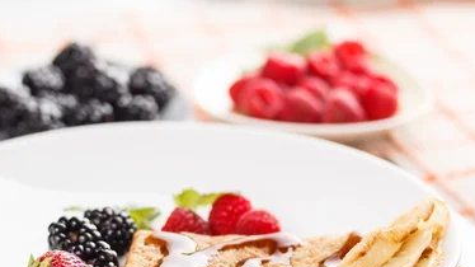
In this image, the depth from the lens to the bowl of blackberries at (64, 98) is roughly 31.1 inches.
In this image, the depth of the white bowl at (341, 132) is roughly 30.4 inches.
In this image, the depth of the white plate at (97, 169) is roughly 28.1 inches.
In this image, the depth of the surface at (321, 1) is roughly 40.9 inches.
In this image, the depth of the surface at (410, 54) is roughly 37.0 inches.
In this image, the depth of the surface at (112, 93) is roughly 31.4 inches.
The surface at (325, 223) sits 26.6 inches from the camera.
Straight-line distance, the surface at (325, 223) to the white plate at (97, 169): 4.5 inches.
